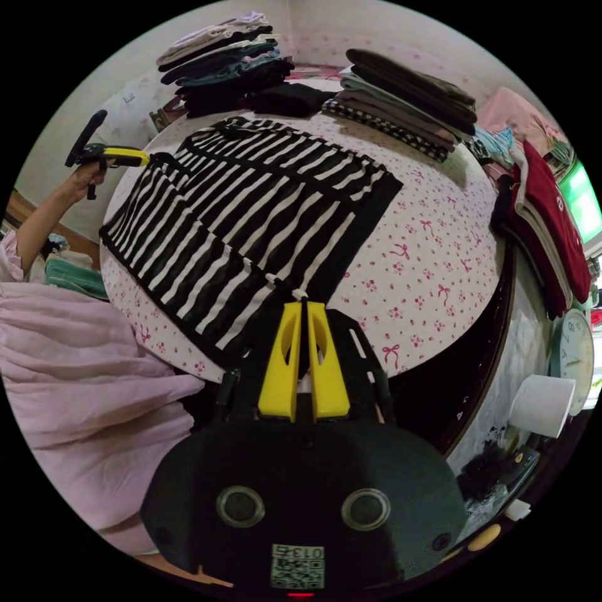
Camera distance of the spot at (401,161)?
[a] 24cm
[b] 6cm
[c] 12cm
[d] 51cm
[a]
how far away is the spot at (237,219) from the camera in this shot
[a] 22cm
[b] 31cm
[c] 15cm
[a]
depth from camera for the spot at (196,346)
[a] 41cm
[b] 19cm
[b]
Need the closer of the spot at (167,241) and the spot at (345,390) to the camera.
[a] the spot at (345,390)
[b] the spot at (167,241)
[a]
Estimate how far from the lens the spot at (224,239) is.
[a] 22cm
[b] 51cm
[c] 78cm
[d] 33cm
[a]
How distant is the spot at (401,161) from the spot at (167,241)?
[a] 22cm
[b] 92cm
[c] 45cm
[d] 11cm
[c]
Could you estimate how far the spot at (168,337) is from the camera?
[a] 20cm
[b] 35cm
[a]
